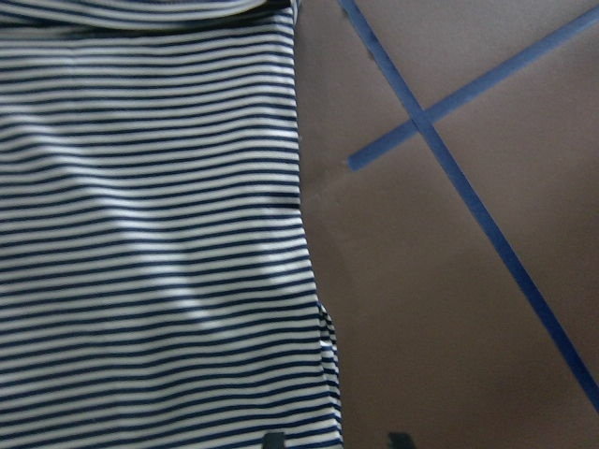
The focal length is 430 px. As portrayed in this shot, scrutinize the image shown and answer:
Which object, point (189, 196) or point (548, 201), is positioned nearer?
point (189, 196)

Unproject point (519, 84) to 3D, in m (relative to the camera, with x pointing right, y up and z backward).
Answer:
(0.155, 0.098, -0.306)

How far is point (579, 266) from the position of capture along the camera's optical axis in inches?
11.55

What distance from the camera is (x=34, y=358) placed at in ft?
0.791

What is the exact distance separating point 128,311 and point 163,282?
25 millimetres

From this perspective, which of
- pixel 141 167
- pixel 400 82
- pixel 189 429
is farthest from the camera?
pixel 400 82

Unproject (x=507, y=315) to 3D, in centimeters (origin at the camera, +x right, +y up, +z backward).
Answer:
(13.5, -6.0, -28.1)

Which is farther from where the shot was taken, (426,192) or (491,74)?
(491,74)

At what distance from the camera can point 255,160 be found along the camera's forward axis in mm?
272

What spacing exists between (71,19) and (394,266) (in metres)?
0.253

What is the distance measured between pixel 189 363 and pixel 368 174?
15.8cm

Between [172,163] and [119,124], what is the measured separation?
0.133ft

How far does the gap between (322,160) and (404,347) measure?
127 mm

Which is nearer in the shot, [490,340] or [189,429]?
[189,429]

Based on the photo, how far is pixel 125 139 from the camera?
26.8cm

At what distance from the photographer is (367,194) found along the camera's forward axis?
0.275 meters

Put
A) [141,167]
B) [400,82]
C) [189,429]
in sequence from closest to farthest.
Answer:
[189,429], [141,167], [400,82]

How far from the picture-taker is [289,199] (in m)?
0.273

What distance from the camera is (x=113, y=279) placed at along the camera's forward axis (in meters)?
0.251

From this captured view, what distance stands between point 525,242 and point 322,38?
0.192 metres

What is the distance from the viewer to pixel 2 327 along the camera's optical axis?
24.2 centimetres

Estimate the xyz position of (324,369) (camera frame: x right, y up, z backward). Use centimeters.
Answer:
(1.4, -8.9, -26.2)

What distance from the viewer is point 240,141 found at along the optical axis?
0.274 metres
